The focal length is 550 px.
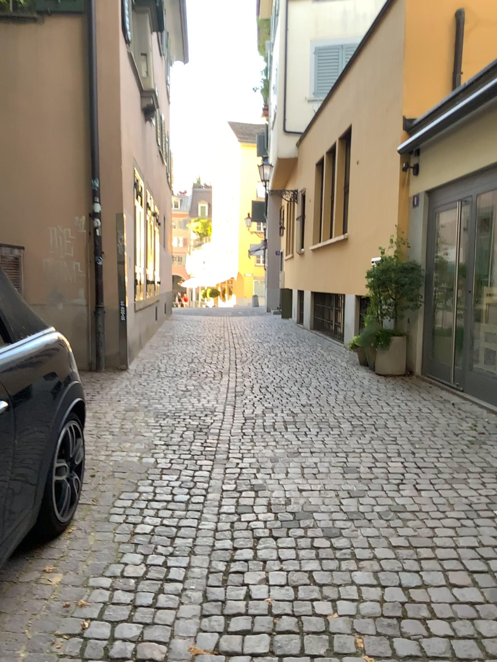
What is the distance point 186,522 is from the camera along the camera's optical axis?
9.59 feet

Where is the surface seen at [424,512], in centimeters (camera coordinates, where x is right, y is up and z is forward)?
(96, -102, 298)

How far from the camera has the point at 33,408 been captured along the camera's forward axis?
2.22 metres

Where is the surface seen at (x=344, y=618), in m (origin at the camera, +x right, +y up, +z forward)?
(0.37, -1.13, 2.11)

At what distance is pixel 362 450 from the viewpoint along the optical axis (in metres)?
4.09

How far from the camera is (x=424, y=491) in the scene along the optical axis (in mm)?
3273

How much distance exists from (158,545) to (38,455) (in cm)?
81

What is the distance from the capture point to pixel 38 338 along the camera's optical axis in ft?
7.70

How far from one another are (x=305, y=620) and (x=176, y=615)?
0.50 meters

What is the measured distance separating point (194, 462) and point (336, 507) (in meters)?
1.18

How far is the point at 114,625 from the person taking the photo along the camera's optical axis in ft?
6.76

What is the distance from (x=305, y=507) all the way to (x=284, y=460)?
82 centimetres

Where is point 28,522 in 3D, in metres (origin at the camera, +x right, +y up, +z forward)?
(-0.84, -0.77, 2.12)

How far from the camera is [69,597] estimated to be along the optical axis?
7.27 feet

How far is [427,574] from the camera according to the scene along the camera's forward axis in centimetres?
237

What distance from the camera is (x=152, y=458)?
394 centimetres
